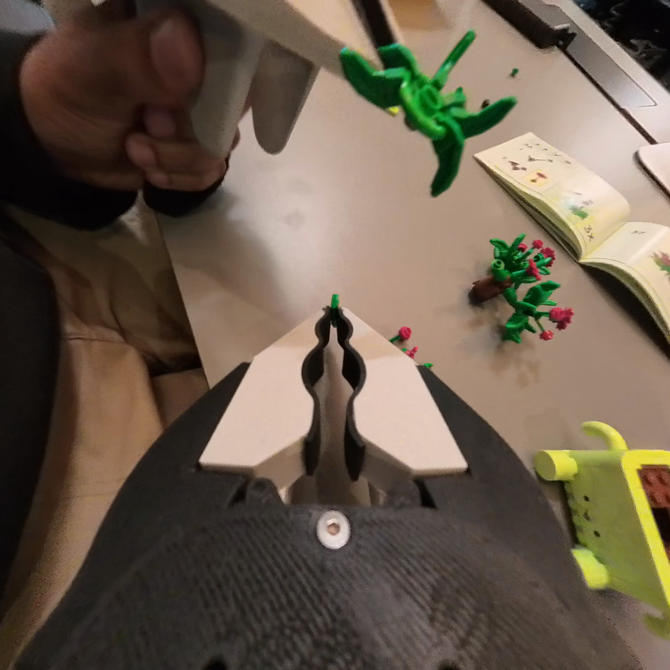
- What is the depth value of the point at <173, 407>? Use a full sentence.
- The range from the camera to the point at <173, 407> is 7.5 in.
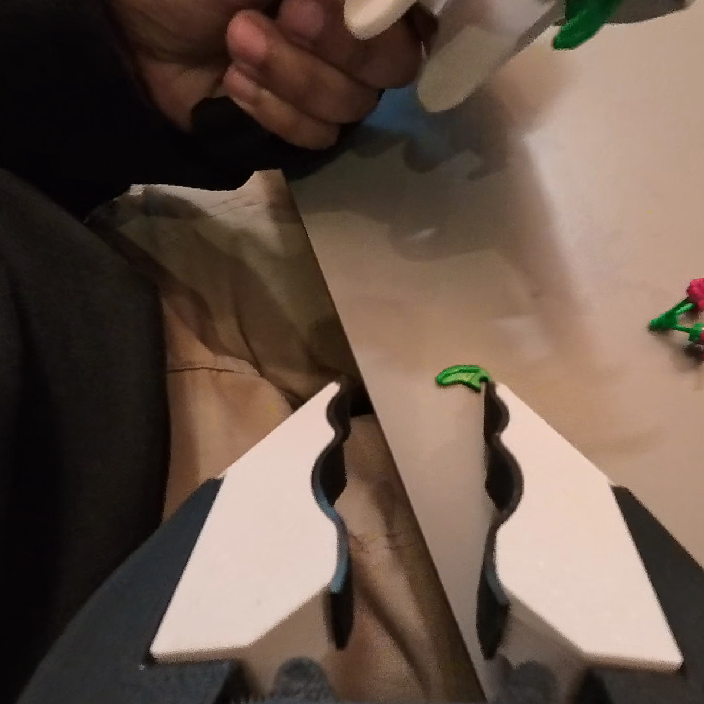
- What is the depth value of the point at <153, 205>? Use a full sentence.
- The range from the camera to the point at <153, 205> is 11.3 in.
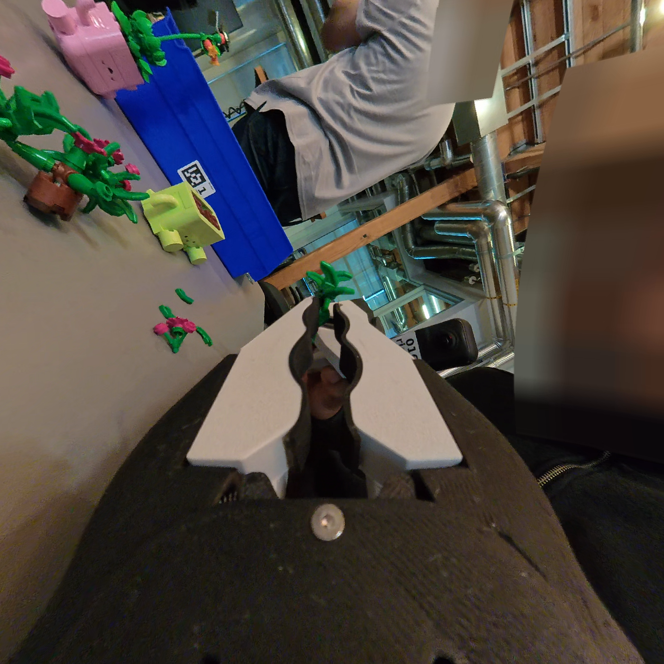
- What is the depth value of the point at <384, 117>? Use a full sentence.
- The range from the camera to the point at <384, 117> is 25.2 in.
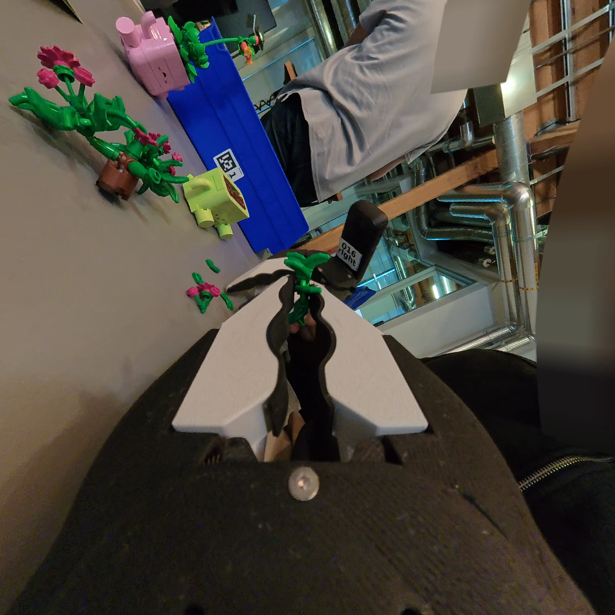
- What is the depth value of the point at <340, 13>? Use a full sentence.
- The range from the camera to the point at <340, 13> is 161.8 in.
